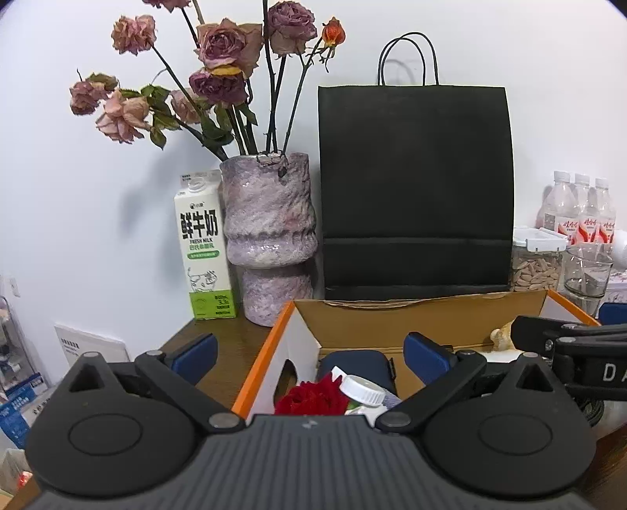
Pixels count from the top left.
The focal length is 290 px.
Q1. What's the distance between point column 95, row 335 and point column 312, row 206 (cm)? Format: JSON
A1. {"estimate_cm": 76.4}

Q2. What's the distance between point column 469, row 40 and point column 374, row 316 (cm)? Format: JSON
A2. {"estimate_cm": 48.1}

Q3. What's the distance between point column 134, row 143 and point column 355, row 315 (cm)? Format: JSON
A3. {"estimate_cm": 55.6}

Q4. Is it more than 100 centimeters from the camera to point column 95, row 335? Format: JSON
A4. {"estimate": false}

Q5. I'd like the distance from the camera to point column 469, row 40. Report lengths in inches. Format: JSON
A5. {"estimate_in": 13.1}

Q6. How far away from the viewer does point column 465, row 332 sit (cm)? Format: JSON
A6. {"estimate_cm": 30.5}

